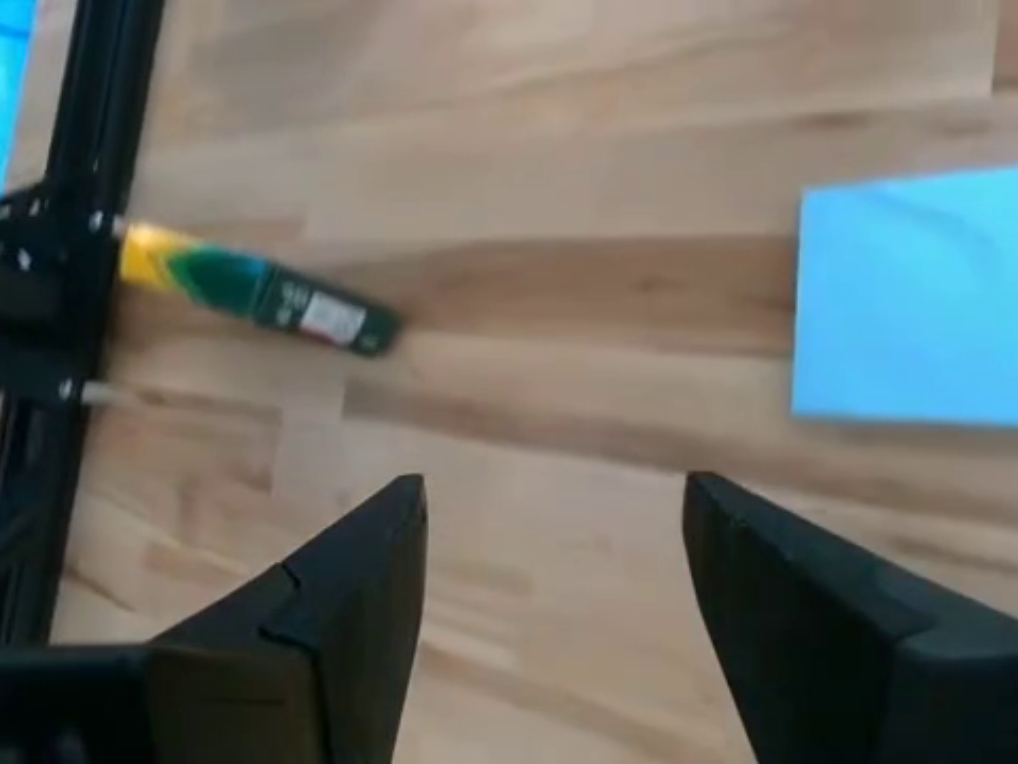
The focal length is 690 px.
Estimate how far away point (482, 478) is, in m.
0.29
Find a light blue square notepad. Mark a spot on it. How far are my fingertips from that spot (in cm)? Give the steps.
Where the fingertips would meet: at (567, 503), depth ≈ 10.9 cm
Light blue square notepad: at (944, 300), depth ≈ 20.6 cm
Forward = object depth - fingertip depth = 20.6 - 10.9 = 9.7 cm
Right of the fingertips ≈ 12.3 cm
Down from the fingertips ≈ -4.4 cm
Distance = √(forward² + right² + down²) = √(9.7² + 12.3² + (-4.4)²) = 16.3 cm
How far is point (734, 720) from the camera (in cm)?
22.6
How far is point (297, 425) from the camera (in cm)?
34.5
